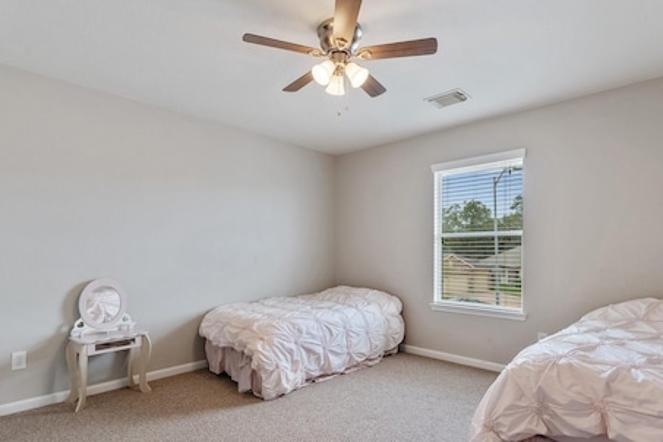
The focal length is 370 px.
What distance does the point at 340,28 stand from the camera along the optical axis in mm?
1986

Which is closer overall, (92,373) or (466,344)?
(92,373)

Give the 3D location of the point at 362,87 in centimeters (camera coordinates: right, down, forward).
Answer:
(20, -85, 246)

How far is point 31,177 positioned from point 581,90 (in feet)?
14.9

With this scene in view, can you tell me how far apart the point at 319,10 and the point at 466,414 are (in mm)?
2907

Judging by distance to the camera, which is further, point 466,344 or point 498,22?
point 466,344

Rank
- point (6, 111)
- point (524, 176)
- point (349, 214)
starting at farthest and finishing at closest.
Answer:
point (349, 214) → point (524, 176) → point (6, 111)

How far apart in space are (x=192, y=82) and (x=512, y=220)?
10.6ft

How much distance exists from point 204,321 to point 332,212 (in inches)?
92.9

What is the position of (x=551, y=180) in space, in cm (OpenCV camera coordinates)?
(204, -36, 348)

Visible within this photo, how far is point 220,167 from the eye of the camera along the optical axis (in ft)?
13.4

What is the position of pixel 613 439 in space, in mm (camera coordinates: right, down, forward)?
(1134, 882, 1420)

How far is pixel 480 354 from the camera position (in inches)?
149

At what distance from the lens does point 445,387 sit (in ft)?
10.6

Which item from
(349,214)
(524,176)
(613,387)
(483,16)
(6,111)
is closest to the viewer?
(613,387)

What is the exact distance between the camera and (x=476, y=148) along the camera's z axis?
13.1 feet

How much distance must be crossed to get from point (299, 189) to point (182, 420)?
119 inches

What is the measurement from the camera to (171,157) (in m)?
3.71

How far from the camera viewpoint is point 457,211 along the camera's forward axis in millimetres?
4176

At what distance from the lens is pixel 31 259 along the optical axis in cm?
285

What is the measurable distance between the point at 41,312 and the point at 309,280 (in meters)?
2.87

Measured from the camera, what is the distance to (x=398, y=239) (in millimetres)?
4579
